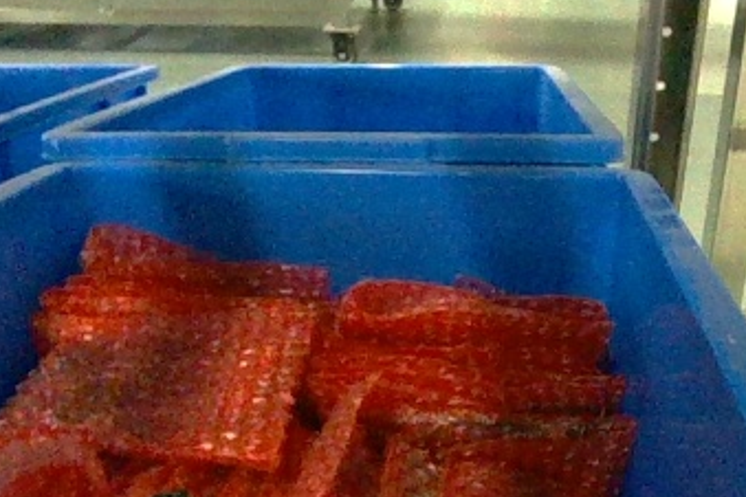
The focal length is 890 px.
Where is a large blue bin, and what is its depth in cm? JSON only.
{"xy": [313, 113], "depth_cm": 95.3}
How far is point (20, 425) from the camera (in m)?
0.382
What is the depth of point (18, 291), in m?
0.451
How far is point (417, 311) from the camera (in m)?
0.427
